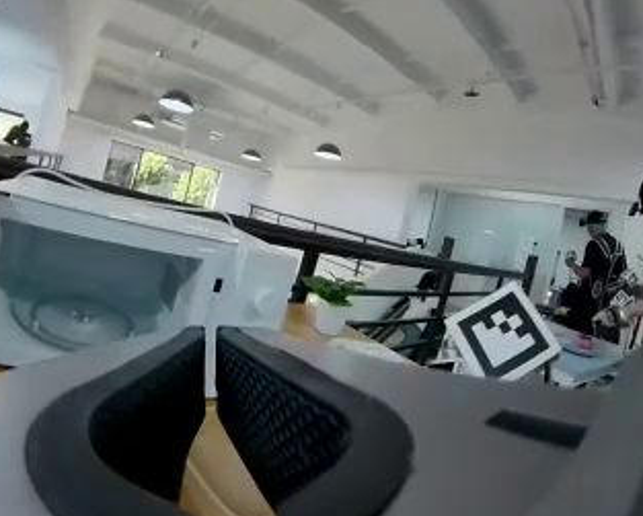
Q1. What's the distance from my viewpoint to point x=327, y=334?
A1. 102.2 cm

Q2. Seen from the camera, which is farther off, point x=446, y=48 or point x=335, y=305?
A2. point x=446, y=48

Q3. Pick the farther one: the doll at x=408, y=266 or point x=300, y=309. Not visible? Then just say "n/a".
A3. n/a

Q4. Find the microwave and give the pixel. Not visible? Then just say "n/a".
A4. x=93, y=266

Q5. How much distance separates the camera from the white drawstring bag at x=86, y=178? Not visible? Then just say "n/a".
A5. n/a

